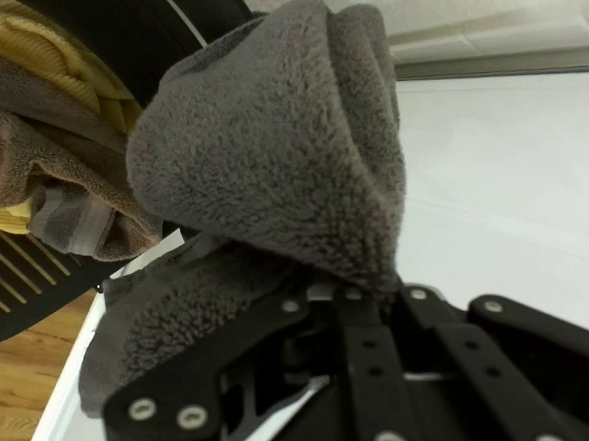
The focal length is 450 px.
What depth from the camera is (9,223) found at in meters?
0.653

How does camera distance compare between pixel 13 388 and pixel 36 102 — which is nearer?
pixel 36 102

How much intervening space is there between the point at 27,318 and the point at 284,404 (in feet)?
2.447

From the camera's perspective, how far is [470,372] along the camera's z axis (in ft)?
0.293

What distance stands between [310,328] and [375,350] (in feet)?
0.092

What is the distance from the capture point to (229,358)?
98 mm

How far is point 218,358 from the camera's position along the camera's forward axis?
9.8cm

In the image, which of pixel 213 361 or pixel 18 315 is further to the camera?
pixel 18 315

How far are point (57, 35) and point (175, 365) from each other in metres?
0.560

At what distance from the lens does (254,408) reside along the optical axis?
108 millimetres

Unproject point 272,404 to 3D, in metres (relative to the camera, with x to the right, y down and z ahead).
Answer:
(-0.006, 0.048, 0.116)

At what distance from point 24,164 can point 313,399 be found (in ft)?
1.676

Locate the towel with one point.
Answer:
(261, 134)

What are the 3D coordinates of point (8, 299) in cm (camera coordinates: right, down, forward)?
(-45.3, 12.6, 70.1)

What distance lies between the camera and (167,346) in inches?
4.76

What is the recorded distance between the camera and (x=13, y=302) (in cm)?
70.4

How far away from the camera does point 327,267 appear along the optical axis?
0.127 meters
